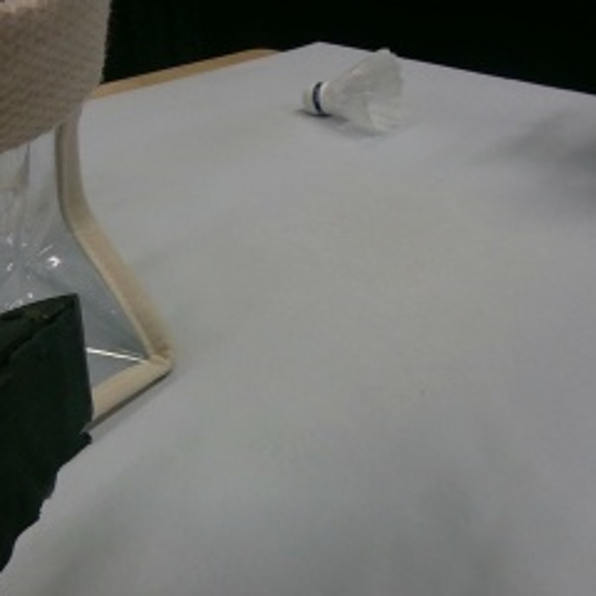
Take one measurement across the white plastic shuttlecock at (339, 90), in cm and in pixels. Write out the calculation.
Real span ≈ 8.0 cm
Endpoints: (306, 90), (401, 90)
Apparent span = 401 - 306 = 95 px
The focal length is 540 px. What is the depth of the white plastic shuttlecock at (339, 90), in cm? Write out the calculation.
Depth = focal length * real span / apparent span = 540 * 8.0 / 95 = 45.5 cm
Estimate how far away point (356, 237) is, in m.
0.297
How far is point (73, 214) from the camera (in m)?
0.198
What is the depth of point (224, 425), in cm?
18.8
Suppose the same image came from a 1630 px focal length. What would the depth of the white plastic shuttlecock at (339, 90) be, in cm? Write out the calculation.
Depth = focal length * real span / apparent span = 1630 * 8.0 / 95 = 137.3 cm
